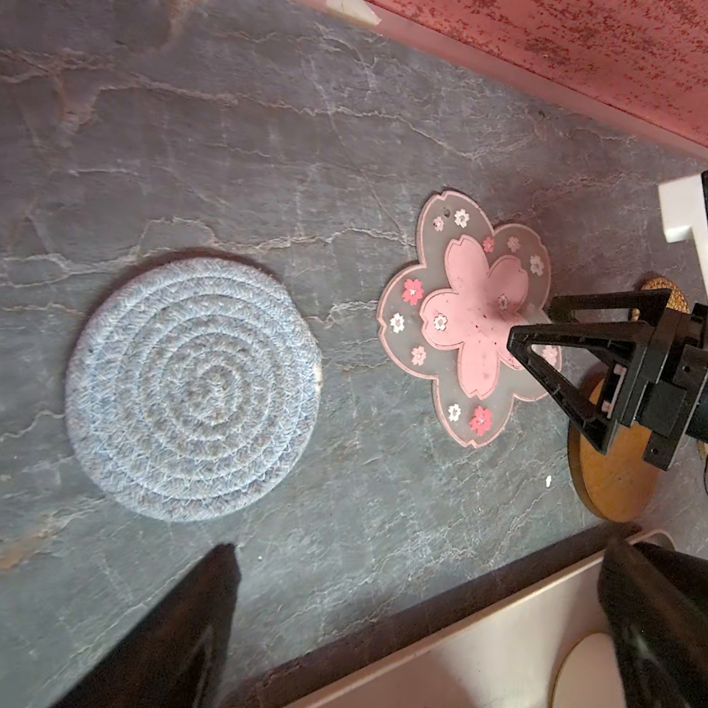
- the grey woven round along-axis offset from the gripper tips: 107 mm
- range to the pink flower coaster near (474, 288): 302 mm
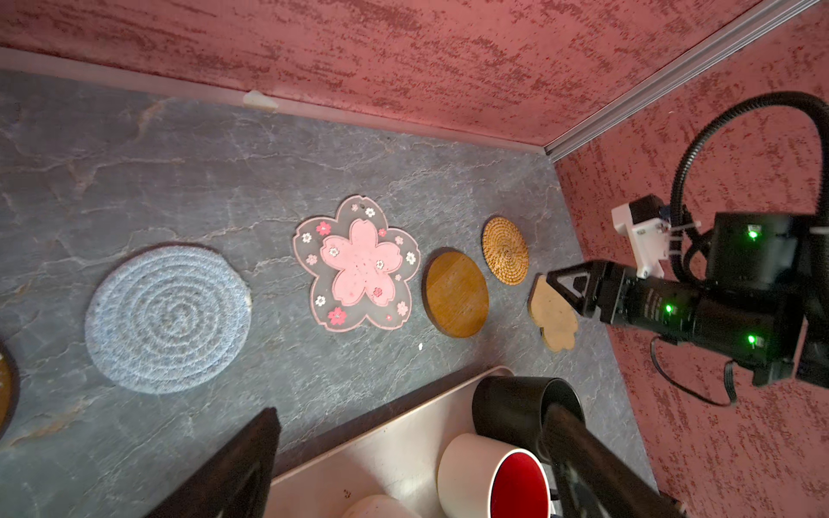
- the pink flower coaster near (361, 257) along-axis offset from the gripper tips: 240 mm
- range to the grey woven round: 231 mm
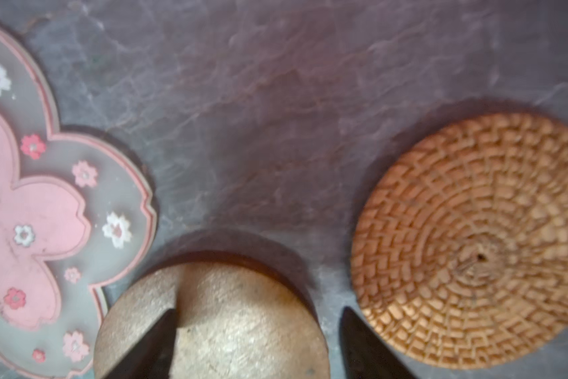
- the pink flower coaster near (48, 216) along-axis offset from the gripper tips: 24 mm
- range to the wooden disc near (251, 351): 98 mm
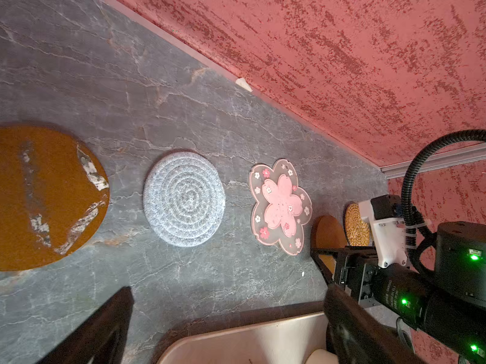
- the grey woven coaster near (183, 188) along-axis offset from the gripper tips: 153 mm
